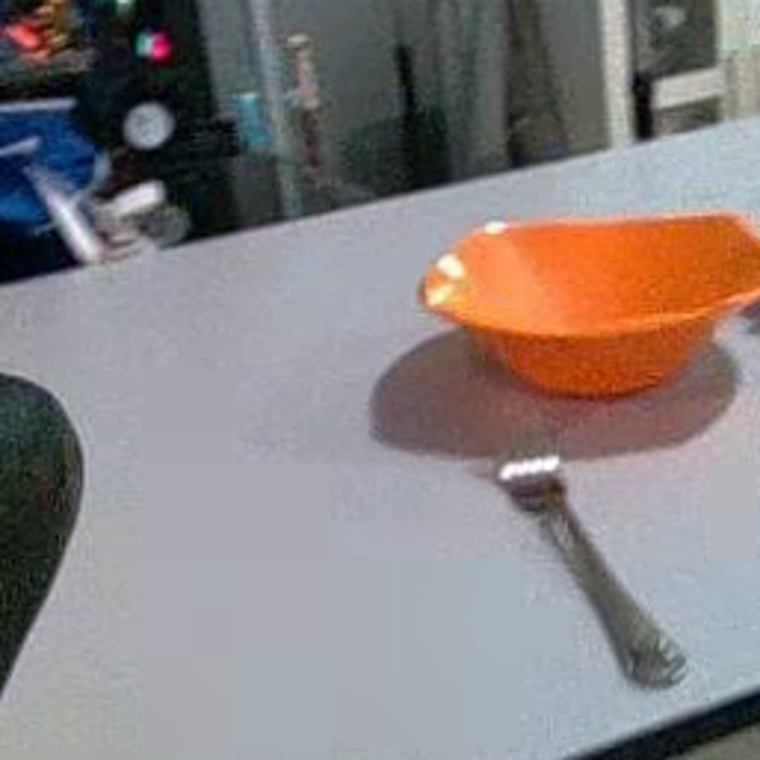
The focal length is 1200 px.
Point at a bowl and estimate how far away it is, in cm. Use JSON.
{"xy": [584, 306], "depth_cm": 68.3}
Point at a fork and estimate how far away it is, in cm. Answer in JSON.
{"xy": [649, 655], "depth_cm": 40.6}
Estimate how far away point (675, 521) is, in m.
0.482
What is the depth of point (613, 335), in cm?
56.3
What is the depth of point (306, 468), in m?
0.576
